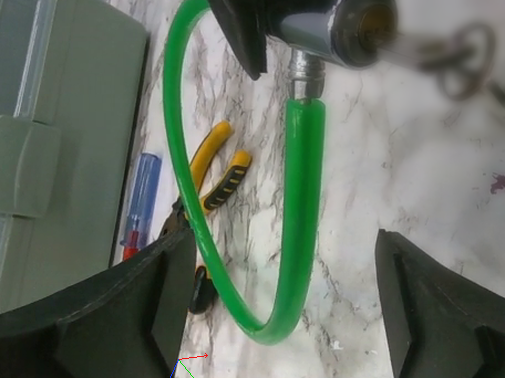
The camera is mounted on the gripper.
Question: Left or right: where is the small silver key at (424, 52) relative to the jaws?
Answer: right

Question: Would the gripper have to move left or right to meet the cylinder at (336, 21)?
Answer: right

